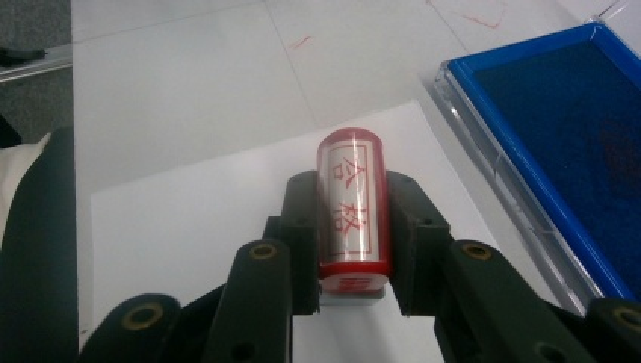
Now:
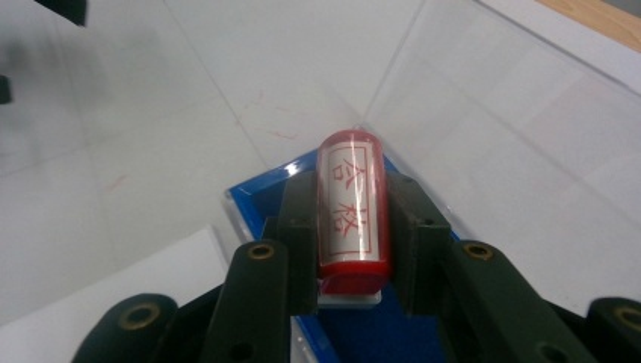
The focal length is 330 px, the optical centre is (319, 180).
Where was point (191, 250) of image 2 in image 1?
[398, 120]
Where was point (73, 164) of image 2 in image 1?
[254, 17]
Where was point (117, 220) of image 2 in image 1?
[309, 79]
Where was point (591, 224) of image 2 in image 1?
out of view
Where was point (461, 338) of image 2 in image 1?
on the gripper
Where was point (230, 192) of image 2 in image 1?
[448, 65]
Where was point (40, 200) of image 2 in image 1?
[226, 48]
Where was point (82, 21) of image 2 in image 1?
out of view
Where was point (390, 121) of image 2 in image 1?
[612, 25]
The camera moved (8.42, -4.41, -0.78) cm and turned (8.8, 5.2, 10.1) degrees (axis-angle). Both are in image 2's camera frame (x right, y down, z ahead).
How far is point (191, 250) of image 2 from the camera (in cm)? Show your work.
Same point in image 1: (398, 120)
Lens distortion: small
Without the rotation = (398, 120) rotated by (-8.8, -5.2, -10.1) degrees = (359, 162)
Parallax in x = 359 − 191 = 168 px
Pixels from centre = 359 − 319 = 40 px
Depth = (focal length × move right − pixels from centre × move ahead) ÷ parallax = (330 × 8.42 − 40 × (-0.78)) ÷ 168 = (2778.6 − (-31.2)) ÷ 168 = 2809.8 ÷ 168 = 16.7 cm
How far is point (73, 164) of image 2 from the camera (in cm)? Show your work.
Same point in image 1: (254, 17)
Lens distortion: small
Without the rotation = (254, 17) rotated by (-8.8, -5.2, -10.1) degrees = (205, 88)
Parallax in x = 205 − 73 = 132 px
Pixels from centre = 205 − 319 = -114 px
Depth = (focal length × move right − pixels from centre × move ahead) ÷ parallax = (330 × 8.42 − (-114) × (-0.78)) ÷ 132 = (2778.6 − 88.92) ÷ 132 = 2689.68 ÷ 132 = 20.4 cm
